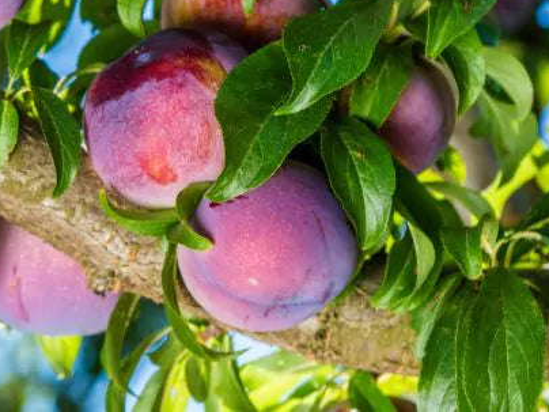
depth from camera for pixel x=389, y=327
(Unit: millimeters) -> 659 millimeters from the camera.
How far is pixel x=133, y=191 away from the green leaf @ x=258, y=121, in millimeters? -> Estimated: 62 millimeters.
Depth to the green leaf @ x=258, y=121, please. (Unit: millimeters) -> About 568 millimeters.
Tell me the distance between the camera and pixel x=133, y=191. (Unit: millimeters) -> It's 613 millimeters away.
Would you say pixel x=89, y=235 lies more than 900 millimeters from where the camera is? Write 1 for yes and 0 for no. -> 0
